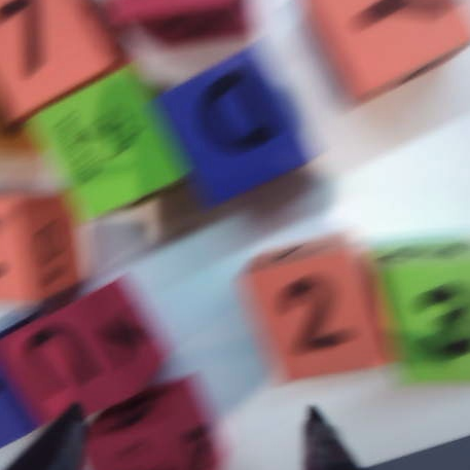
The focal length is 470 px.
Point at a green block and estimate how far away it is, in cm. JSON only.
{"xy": [107, 137], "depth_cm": 19.3}
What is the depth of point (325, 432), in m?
0.087
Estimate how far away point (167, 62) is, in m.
0.233
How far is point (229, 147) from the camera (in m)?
0.184
